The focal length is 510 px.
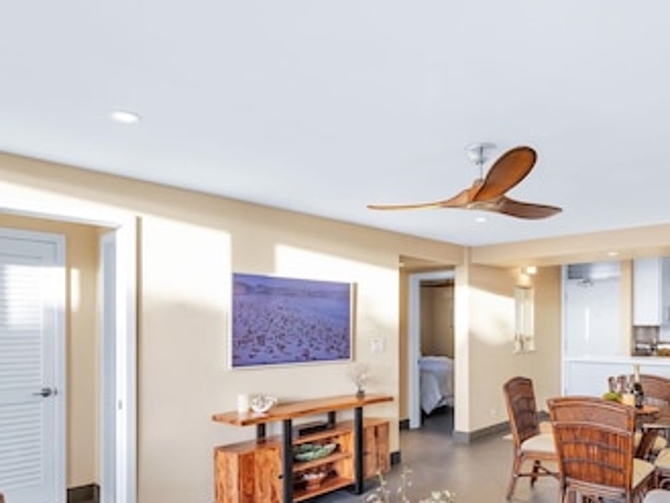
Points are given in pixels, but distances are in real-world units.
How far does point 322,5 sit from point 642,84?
133 centimetres

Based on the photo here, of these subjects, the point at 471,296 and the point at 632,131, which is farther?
the point at 471,296

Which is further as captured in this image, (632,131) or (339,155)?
(339,155)

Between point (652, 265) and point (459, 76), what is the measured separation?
599 centimetres

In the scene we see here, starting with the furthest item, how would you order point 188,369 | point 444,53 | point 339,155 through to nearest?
1. point 188,369
2. point 339,155
3. point 444,53

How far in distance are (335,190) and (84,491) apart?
122 inches

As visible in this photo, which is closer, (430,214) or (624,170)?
(624,170)

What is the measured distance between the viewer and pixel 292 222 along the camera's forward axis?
14.3 feet

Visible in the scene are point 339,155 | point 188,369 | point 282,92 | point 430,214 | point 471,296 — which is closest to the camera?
point 282,92

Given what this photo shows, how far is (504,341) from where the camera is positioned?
250 inches

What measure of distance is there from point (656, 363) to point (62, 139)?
5136 mm

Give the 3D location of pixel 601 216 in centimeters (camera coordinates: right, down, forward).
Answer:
(235, -28, 440)

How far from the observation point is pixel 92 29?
1.84 meters

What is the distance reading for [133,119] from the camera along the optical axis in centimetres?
254

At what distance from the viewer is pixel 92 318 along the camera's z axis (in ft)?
13.6

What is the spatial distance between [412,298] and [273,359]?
3.20 metres

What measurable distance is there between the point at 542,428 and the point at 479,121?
3754 mm

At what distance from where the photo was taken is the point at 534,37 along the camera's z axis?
5.82 feet

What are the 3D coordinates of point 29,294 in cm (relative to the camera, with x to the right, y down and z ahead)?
(-226, 35, 394)

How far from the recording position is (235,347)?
12.6ft

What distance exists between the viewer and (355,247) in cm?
484

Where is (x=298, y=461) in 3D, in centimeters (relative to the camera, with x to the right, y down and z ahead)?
(-27, 162, 373)

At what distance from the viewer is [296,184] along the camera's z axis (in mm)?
3584
